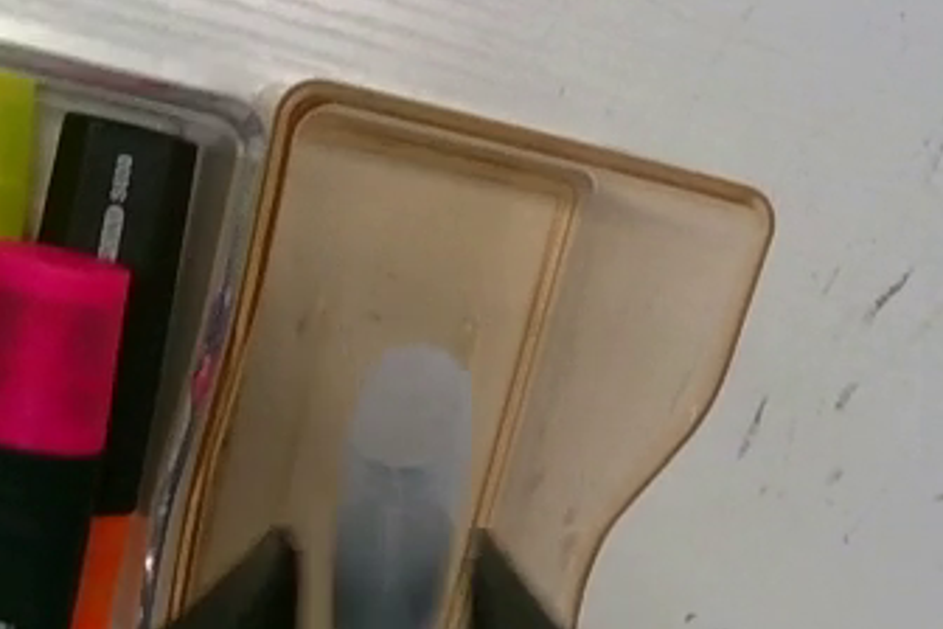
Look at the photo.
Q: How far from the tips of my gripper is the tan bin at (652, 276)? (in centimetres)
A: 11.9
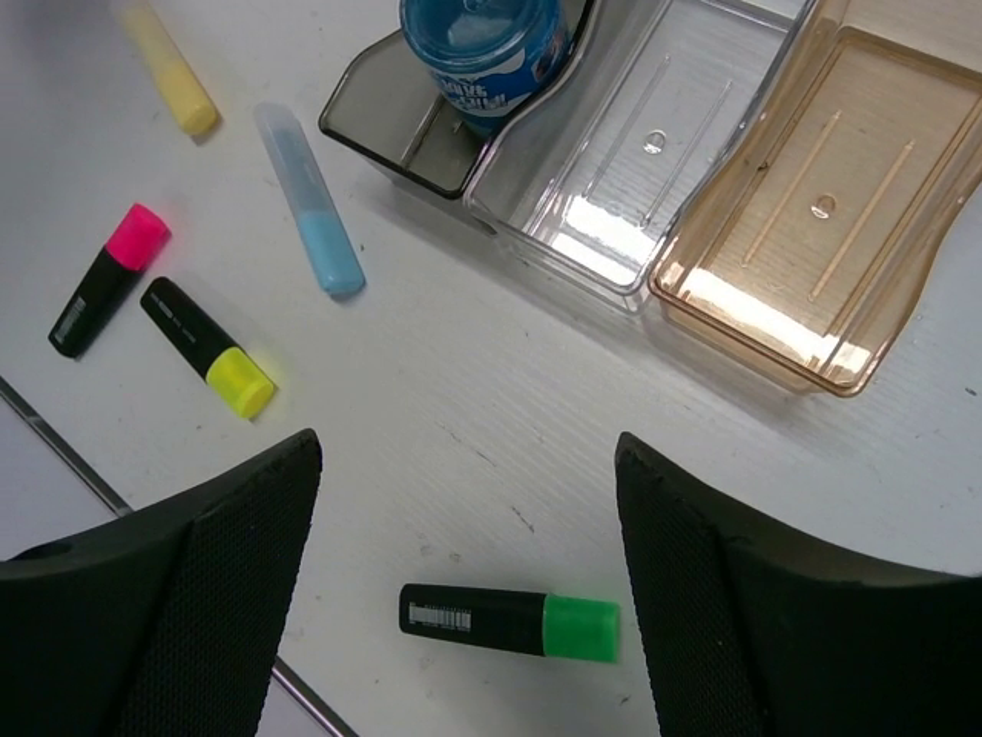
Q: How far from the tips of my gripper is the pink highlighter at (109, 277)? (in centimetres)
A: 31.7
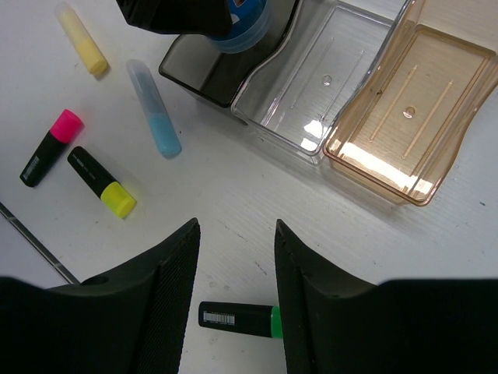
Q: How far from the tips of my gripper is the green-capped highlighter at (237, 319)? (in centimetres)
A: 16.3
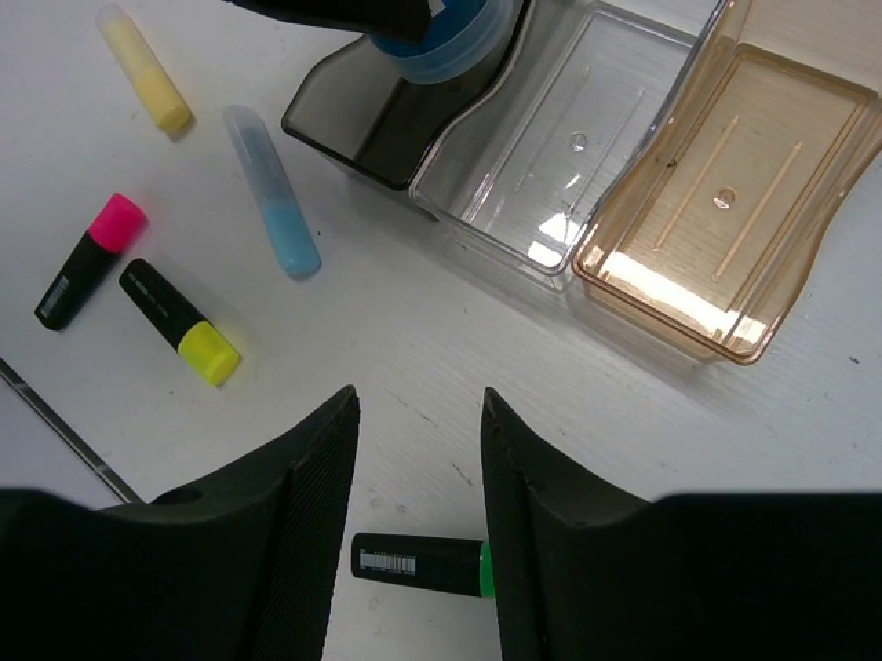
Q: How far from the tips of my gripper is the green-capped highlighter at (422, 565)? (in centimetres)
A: 16.2
